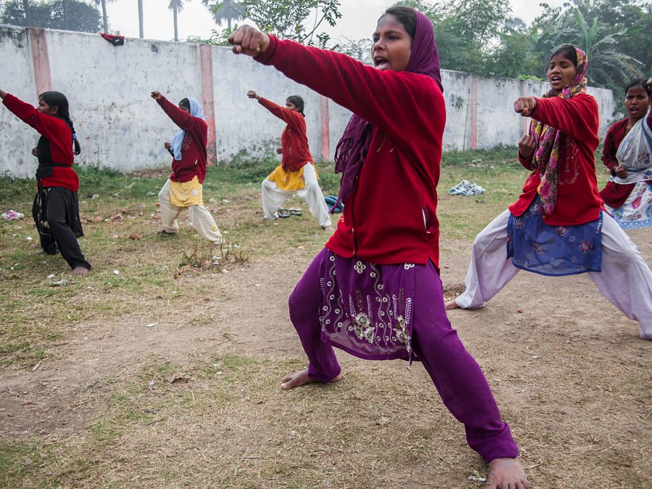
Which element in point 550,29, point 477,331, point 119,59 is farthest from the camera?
point 550,29

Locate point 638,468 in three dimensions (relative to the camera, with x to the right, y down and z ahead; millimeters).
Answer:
(1258, 903, 2187)

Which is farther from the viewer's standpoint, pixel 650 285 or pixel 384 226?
pixel 650 285

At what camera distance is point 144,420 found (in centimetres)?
262

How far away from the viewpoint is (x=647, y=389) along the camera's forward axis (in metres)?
2.81

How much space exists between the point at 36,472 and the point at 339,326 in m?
1.38

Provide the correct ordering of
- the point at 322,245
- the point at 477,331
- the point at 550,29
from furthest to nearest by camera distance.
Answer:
the point at 550,29, the point at 322,245, the point at 477,331

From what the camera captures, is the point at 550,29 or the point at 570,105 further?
the point at 550,29

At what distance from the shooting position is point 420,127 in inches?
80.3

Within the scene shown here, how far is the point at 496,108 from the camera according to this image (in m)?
19.1

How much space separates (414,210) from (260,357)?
1.64 meters

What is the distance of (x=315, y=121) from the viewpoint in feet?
47.8

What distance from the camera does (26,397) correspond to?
2885 millimetres

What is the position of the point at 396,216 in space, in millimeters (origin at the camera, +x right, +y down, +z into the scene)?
(274, -109, 2128)

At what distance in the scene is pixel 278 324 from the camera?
3.92 meters

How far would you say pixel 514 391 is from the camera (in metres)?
2.87

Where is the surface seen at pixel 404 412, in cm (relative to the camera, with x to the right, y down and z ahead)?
(38, 82, 268)

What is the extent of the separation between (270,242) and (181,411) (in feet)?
12.9

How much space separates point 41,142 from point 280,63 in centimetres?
447

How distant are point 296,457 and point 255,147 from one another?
1189cm

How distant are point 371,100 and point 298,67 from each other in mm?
278

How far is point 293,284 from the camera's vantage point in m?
4.90

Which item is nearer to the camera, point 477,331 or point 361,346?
point 361,346
